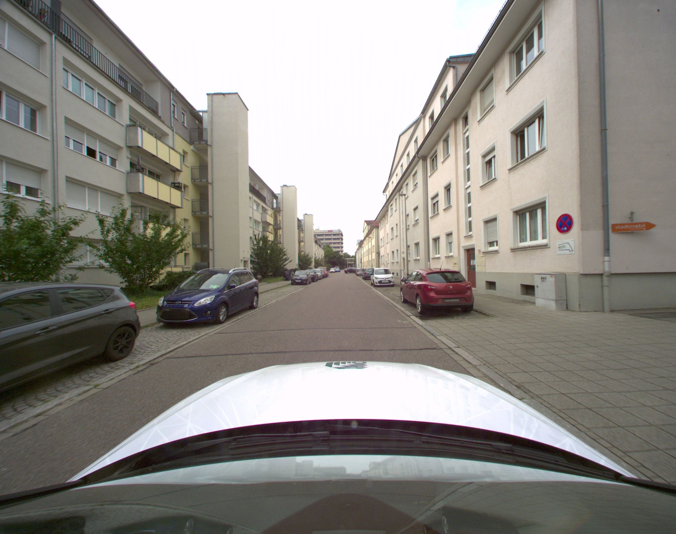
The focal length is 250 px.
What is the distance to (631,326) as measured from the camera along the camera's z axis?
17.5 ft

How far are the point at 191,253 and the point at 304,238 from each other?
4866cm

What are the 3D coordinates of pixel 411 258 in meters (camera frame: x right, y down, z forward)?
(6.49, -0.68, 23.69)

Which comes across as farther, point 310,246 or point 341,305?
point 310,246

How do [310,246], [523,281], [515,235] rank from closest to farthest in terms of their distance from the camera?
[523,281] → [515,235] → [310,246]

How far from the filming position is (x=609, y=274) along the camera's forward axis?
23.2 ft

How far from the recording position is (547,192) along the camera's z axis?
8113mm

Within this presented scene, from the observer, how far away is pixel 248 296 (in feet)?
31.6

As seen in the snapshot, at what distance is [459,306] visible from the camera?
7.67 meters

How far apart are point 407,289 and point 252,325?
558 centimetres

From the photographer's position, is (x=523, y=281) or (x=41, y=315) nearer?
(x=41, y=315)

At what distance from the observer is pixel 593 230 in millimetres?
7030

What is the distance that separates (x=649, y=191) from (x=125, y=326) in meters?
13.0

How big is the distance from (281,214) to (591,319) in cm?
4389

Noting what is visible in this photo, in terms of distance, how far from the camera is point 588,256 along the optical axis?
703 cm

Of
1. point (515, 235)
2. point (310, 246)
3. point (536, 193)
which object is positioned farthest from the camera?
point (310, 246)

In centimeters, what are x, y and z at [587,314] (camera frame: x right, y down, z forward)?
(639, 127, 660)

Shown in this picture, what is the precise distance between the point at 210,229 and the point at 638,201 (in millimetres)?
23915

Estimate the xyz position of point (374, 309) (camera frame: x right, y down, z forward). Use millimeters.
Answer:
(1103, 1531, 8851)

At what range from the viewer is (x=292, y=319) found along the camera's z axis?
761cm

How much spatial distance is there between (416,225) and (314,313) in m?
16.1

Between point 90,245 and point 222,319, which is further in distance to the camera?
point 90,245

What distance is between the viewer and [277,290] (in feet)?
60.9
